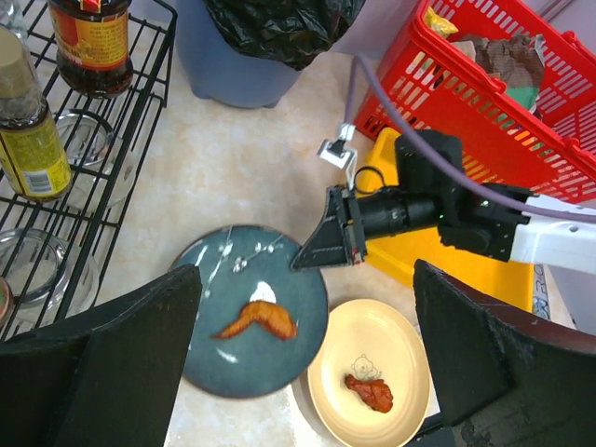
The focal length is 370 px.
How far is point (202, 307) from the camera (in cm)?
45.6
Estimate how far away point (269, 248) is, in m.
0.482
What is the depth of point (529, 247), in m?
0.368
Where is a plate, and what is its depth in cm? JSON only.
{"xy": [243, 261], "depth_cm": 47.8}
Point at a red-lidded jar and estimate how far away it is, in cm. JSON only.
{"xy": [94, 62], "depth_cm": 31.9}
